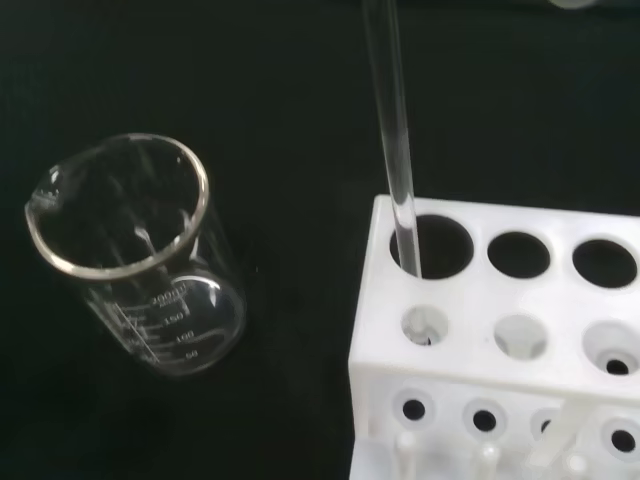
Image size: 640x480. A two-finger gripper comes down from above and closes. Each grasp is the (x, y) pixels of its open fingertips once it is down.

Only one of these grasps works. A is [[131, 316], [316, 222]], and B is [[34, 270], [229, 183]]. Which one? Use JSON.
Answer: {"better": "B", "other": "finger_hits_object"}

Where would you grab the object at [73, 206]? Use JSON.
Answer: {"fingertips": [[38, 295], [237, 193]]}

